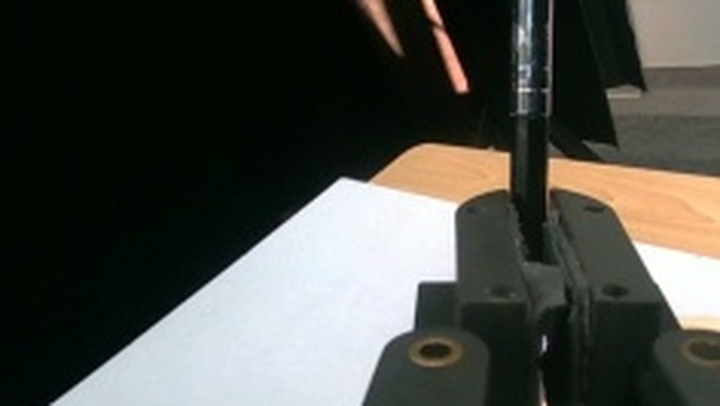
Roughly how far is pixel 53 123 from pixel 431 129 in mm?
787

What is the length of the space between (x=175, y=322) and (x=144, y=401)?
0.284 feet

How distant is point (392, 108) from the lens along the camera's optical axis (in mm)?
1478

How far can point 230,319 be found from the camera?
0.55m

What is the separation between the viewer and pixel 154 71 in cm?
116.2

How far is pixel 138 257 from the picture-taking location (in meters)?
1.18

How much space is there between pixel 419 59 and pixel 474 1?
17.8cm

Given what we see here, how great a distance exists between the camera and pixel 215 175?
4.073 feet

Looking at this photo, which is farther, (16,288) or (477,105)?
(477,105)

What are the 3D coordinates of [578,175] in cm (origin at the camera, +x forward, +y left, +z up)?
(51.5, -17.6, 2.2)

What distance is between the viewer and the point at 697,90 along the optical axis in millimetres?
1690

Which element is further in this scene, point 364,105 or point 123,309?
point 364,105

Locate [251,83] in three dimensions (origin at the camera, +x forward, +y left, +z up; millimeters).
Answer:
(1269, 191, 218)

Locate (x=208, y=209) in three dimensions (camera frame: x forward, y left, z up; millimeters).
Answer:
(1243, 262, -12)

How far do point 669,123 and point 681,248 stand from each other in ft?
4.62

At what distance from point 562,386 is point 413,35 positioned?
147.3 centimetres

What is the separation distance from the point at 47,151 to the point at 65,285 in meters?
0.21

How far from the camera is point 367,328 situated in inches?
17.95

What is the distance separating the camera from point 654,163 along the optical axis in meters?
1.52

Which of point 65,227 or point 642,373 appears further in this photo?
point 65,227

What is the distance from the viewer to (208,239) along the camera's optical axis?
1.25 meters

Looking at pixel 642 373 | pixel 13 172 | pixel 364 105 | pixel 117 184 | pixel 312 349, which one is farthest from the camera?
pixel 364 105

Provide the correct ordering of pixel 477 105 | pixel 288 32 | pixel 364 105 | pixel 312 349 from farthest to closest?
pixel 477 105 → pixel 364 105 → pixel 288 32 → pixel 312 349
